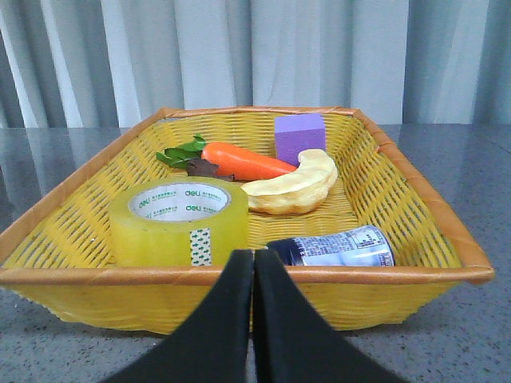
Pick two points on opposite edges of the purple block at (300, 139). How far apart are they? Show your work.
Physical span ~ 5.7 cm
Edge pixels: (274, 141), (325, 138)
Span in pixels = sqrt((325 - 274)**2 + (141 - 138)**2) = 51 px
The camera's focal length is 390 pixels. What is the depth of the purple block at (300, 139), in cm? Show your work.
Distance = focal length * physical span / span in pixels = 390 * 5.7 / 51 = 43.6 cm
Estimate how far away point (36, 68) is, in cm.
74.3
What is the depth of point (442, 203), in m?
0.264
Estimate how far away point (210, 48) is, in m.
0.672
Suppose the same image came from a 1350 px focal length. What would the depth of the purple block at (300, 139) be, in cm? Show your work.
Distance = focal length * physical span / span in pixels = 1350 * 5.7 / 51 = 150.9 cm
